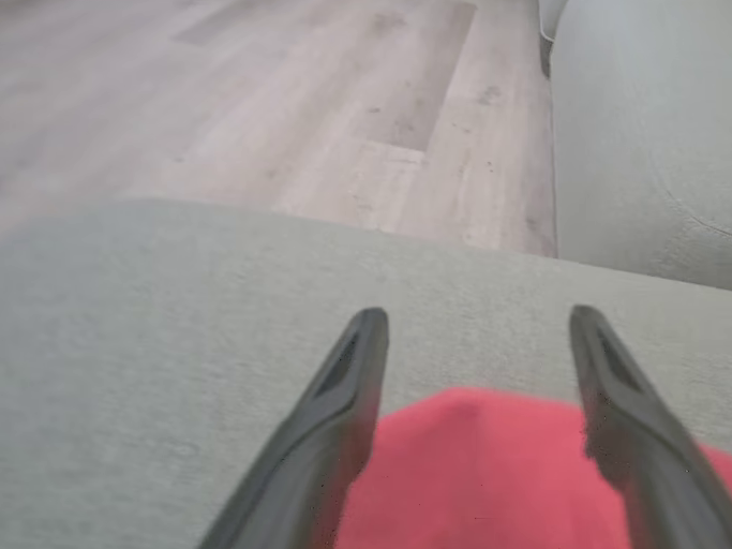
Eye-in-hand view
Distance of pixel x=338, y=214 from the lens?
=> 94.3 centimeters
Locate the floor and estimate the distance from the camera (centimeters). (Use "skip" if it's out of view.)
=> x=111, y=33, 146.5 centimeters
